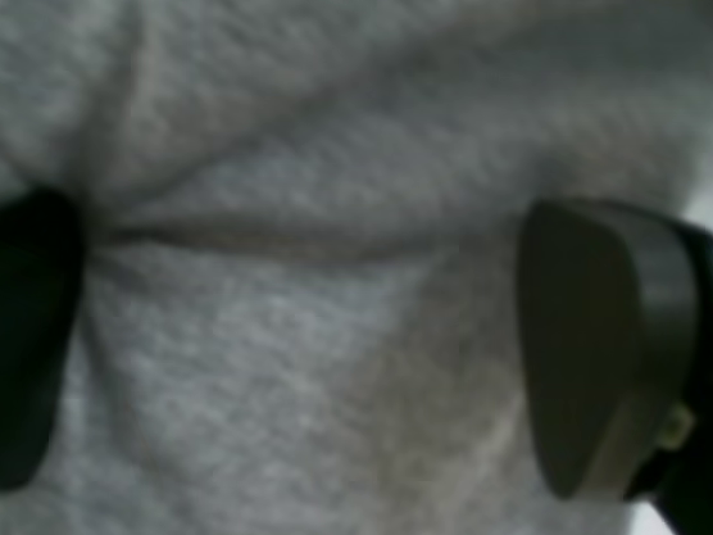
Point to the T-shirt, then give the depth in meters.
Answer:
295,18, 0.098 m
Estimate depth: the point at 658,271.
Answer:
0.074 m.
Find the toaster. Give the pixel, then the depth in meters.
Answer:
No toaster in view.
